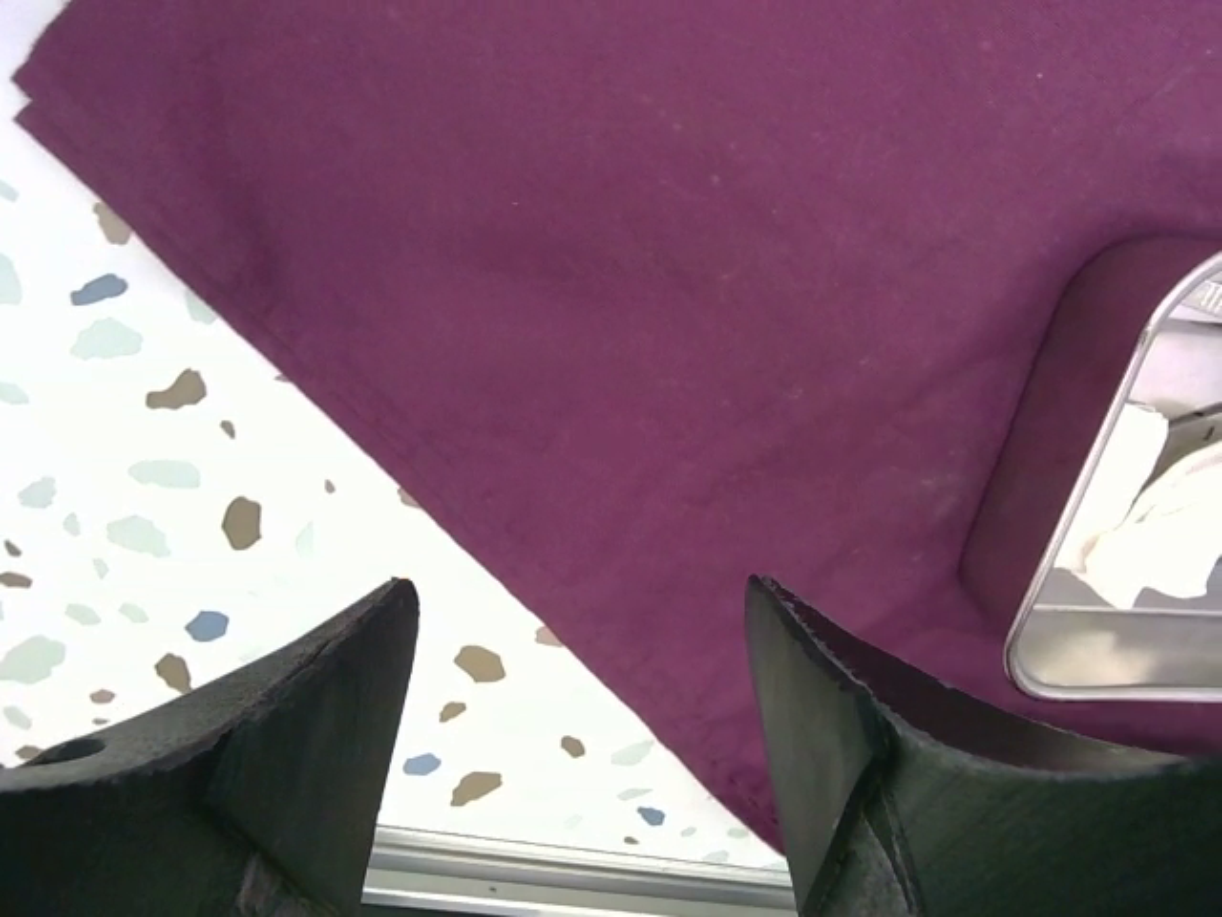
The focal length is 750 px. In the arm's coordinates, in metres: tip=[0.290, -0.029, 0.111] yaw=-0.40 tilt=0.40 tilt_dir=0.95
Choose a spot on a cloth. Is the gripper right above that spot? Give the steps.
Cloth: pixel (676, 291)
Where the gripper would land: (564, 407)
Offset right in the image ≈ 0.034 m
Offset up in the image ≈ 0.036 m
Image right, in the arm's axes = (cos(yaw), sin(yaw)) = (cos(-0.40), sin(-0.40)) = (0.921, -0.389)
Image up, in the arm's axes = (-sin(yaw), cos(yaw)) = (0.389, 0.921)
Move = offset right × image right + offset up × image up = 0.034 × (0.921, -0.389) + 0.036 × (0.389, 0.921) = (0.045, 0.020) m
Target = tip + move = (0.290, -0.029) + (0.045, 0.020) = (0.335, -0.009) m
Length of the move = √(0.045² + 0.020²) = 0.049 m
Lined up (within 0.02 m)? 0.049 ≥ 0.02, so no
